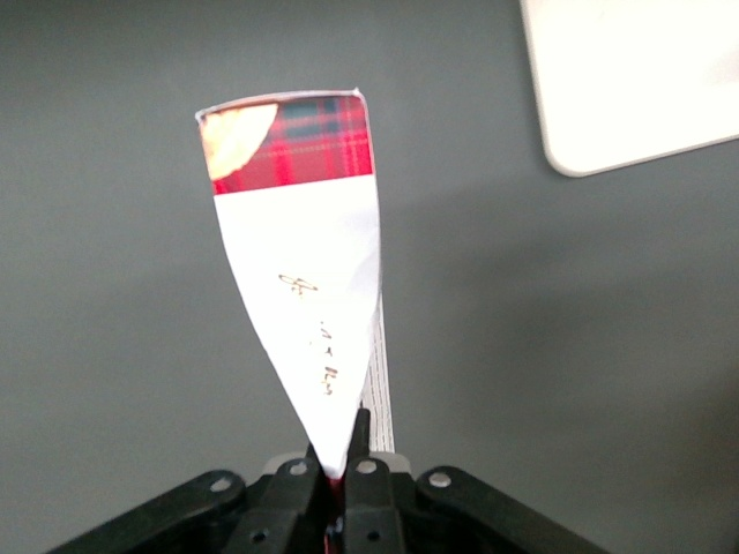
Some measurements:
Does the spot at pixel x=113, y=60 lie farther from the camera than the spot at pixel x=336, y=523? Yes.
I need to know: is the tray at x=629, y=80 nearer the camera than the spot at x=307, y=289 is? No.
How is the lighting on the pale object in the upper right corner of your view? Very bright, nearly overexposed
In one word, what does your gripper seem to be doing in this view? Holding
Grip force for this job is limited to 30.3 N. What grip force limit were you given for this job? The grip force limit is 30.3 N.
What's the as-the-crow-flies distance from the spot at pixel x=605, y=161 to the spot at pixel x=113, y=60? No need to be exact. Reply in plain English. approx 488 millimetres
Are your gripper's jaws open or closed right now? Closed, or nearly so
